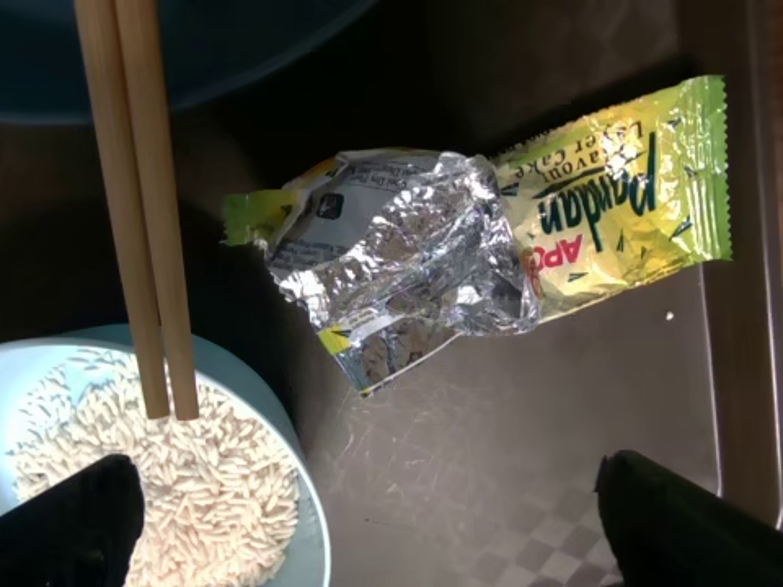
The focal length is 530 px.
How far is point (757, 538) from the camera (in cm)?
6.1
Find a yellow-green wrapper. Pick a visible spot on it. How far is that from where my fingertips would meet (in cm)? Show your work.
Where the fingertips would meet: at (360, 482), depth ≈ 9.5 cm
Yellow-green wrapper: at (614, 185), depth ≈ 15.4 cm
Ahead = object depth − fingertip depth = 15.4 − 9.5 = 5.9 cm
Right of the fingertips ≈ 7.3 cm
Down from the fingertips ≈ -6.6 cm
Straight-line distance = √(ahead² + right² + down²) = √(5.9² + 7.3² + (-6.6)²) = 11.5 cm
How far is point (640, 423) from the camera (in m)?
0.185
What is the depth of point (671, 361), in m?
0.179
